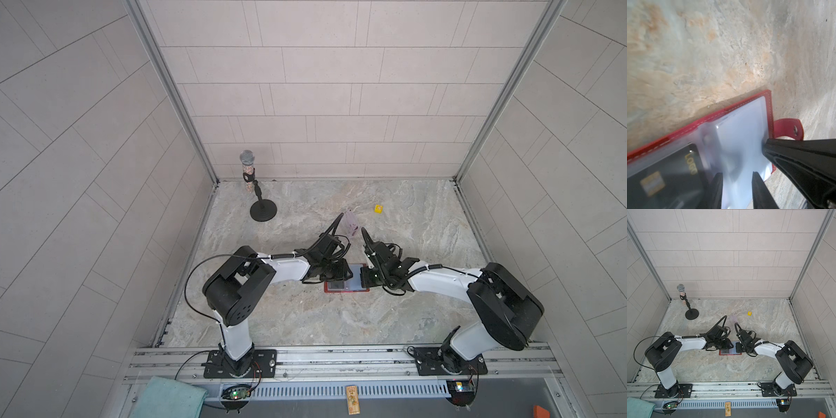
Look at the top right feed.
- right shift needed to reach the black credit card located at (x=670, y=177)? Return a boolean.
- false
